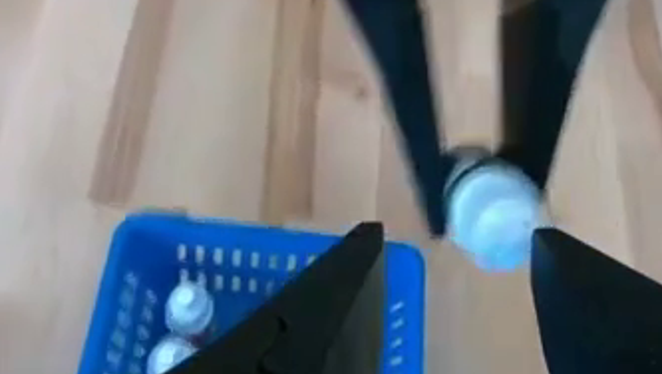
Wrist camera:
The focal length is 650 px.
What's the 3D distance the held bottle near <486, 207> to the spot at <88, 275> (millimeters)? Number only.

214

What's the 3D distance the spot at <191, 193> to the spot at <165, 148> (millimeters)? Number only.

27

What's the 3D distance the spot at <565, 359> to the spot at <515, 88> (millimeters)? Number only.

71

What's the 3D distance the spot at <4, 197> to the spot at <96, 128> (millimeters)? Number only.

48

